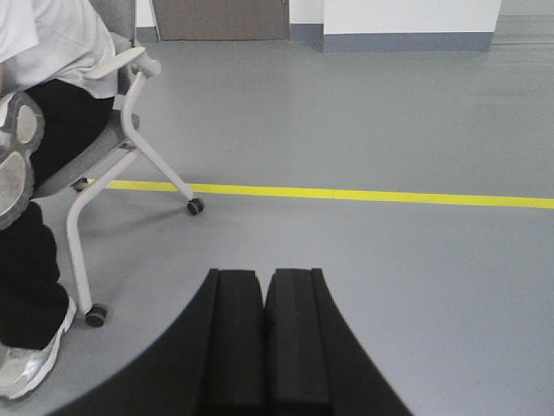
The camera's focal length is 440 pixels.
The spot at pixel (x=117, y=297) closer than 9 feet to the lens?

yes

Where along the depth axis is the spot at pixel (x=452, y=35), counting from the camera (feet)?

8.5 feet

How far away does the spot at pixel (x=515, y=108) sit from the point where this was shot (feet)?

6.7 feet

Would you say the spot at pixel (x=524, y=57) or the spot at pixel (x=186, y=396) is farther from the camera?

the spot at pixel (x=524, y=57)

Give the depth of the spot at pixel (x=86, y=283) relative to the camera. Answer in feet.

3.7 feet

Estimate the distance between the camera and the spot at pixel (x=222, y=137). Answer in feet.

6.4 feet

